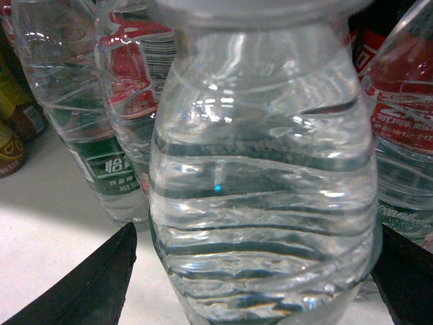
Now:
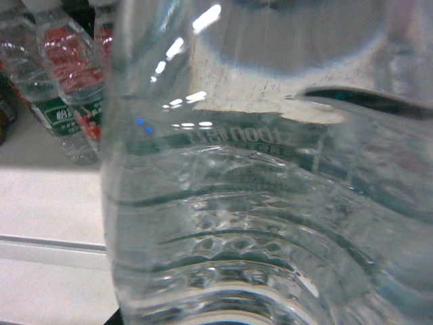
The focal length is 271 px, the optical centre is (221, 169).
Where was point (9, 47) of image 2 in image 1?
[38, 39]
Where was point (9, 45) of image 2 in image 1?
[39, 34]
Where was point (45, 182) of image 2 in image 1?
[71, 252]
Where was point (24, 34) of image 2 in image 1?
[70, 18]
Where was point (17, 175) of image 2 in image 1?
[32, 229]
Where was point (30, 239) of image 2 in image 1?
out of view
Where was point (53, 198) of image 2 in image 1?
hidden
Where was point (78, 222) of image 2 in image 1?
out of view
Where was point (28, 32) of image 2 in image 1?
[77, 14]
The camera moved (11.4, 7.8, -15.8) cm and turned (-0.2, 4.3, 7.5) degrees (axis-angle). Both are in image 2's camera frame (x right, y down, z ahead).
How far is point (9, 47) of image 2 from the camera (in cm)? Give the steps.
In image 1: (38, 39)
Lens distortion: small
Corrected for the turn = (38, 39) rotated by (0.2, -4.3, -7.5) degrees = (-10, 58)
Parallax in x = -10 - 9 = -19 px
Pixels from centre = -10 - 221 = -231 px
Depth = (focal length * move right - pixels from centre * move ahead) / parallax = (271 * 11.4 - (-231) * (-15.8)) / (-19) = (3089.4 - 3649.8) / (-19) = -560.4 / (-19) = 29.5 cm
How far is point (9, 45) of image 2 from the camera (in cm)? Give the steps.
In image 1: (39, 34)
Lens distortion: small
Corrected for the turn = (39, 34) rotated by (0.2, -4.3, -7.5) degrees = (-10, 53)
Parallax in x = -10 - 9 = -19 px
Pixels from centre = -10 - 221 = -231 px
Depth = (focal length * move right - pixels from centre * move ahead) / parallax = (271 * 11.4 - (-231) * (-15.8)) / (-19) = (3089.4 - 3649.8) / (-19) = -560.4 / (-19) = 29.5 cm
